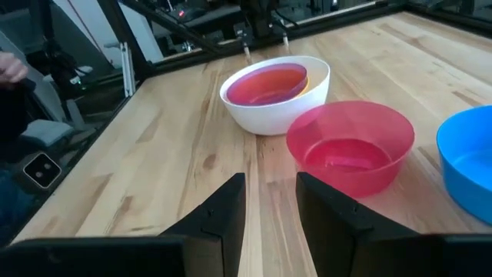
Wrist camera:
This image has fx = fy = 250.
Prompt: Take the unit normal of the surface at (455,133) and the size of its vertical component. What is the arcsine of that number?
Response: 16°

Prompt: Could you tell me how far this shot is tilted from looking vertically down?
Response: 56°

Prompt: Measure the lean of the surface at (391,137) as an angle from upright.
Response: 17°

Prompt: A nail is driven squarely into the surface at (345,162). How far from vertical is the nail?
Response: 2°

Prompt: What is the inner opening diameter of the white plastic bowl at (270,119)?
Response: 0.15 m

